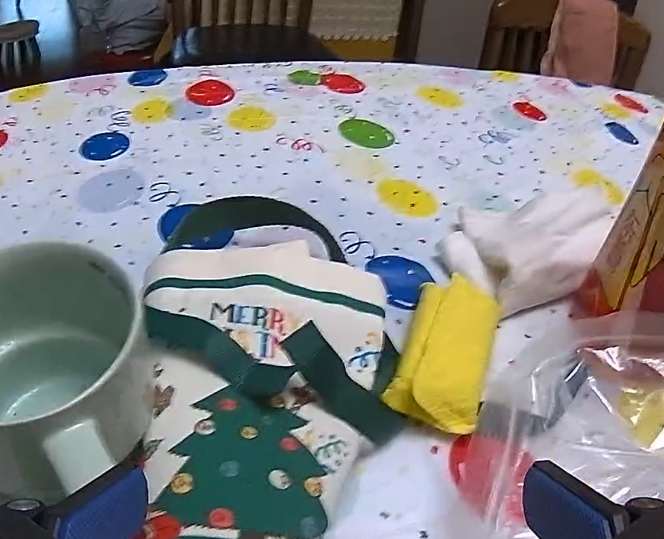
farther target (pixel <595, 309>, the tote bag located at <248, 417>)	pixel <595, 309>
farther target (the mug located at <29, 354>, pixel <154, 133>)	pixel <154, 133>
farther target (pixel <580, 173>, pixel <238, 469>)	pixel <580, 173>
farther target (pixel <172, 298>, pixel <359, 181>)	pixel <359, 181>
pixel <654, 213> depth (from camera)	23cm
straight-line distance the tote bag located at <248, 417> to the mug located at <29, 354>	10cm
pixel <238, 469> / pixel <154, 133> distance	31cm
